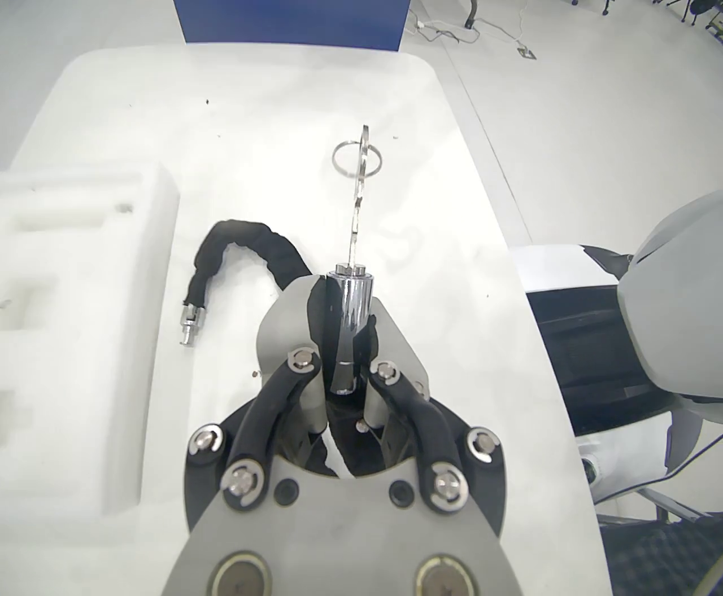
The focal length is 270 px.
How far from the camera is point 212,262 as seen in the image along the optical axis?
25.4cm

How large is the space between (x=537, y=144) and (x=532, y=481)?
1765mm

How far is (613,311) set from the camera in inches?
23.08

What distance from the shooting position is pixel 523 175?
1.283 metres

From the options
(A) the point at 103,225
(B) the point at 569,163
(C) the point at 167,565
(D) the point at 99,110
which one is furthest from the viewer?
(B) the point at 569,163

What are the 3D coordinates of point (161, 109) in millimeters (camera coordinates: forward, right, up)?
(344, -248, 261)

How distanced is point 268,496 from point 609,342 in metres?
0.790

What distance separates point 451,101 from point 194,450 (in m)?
1.869

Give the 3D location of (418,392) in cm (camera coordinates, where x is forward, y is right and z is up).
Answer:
(8.3, 2.2, -2.8)

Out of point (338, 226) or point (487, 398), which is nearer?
point (487, 398)

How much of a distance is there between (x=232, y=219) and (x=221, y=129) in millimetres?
161

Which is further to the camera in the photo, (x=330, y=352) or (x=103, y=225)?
(x=103, y=225)

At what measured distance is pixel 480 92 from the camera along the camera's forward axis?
4.880 ft

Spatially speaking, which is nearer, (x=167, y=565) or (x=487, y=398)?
(x=167, y=565)

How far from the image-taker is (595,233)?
1.205m

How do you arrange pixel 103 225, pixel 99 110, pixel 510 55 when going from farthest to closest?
1. pixel 510 55
2. pixel 99 110
3. pixel 103 225

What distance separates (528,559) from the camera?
201 mm

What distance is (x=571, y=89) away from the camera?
5.442 ft

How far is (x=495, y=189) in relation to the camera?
4.015 feet

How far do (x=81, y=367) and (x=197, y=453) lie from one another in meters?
0.203

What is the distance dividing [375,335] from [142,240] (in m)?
0.248

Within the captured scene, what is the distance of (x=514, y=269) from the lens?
12.13 inches

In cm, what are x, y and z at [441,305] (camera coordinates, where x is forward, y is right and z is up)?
(28.1, 10.0, -0.2)
